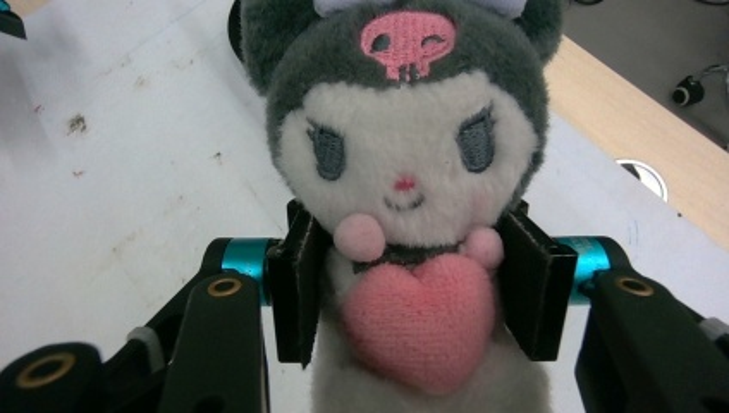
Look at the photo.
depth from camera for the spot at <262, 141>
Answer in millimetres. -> 336 millimetres
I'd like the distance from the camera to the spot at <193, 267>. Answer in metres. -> 0.305 metres
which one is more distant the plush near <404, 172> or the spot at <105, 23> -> the spot at <105, 23>
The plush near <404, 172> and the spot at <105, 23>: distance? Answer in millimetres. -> 484 millimetres
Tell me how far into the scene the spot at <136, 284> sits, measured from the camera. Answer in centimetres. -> 30.5 centimetres
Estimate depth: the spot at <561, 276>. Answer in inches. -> 2.8 inches
